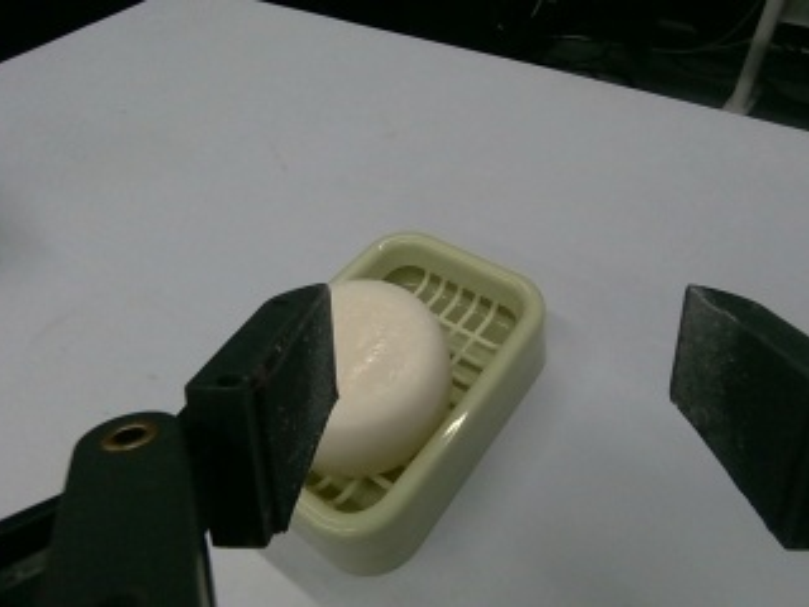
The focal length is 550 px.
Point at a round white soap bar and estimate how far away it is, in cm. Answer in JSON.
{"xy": [390, 352], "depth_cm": 17.8}
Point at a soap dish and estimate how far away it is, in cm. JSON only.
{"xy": [365, 519], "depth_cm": 16.4}
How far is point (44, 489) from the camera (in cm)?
21.2
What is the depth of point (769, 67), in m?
1.518
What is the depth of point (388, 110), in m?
0.376
